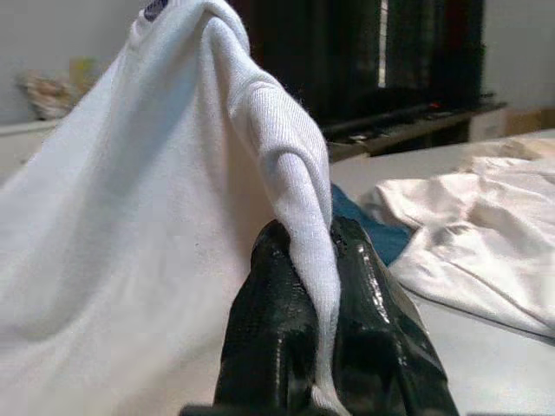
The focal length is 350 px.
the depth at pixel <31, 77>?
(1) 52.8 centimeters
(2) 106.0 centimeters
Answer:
2
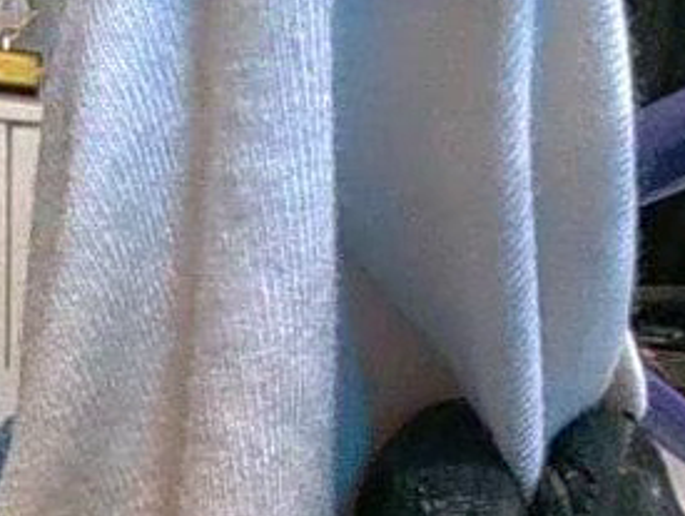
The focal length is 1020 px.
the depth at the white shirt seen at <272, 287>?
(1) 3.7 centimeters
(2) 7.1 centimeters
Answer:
2
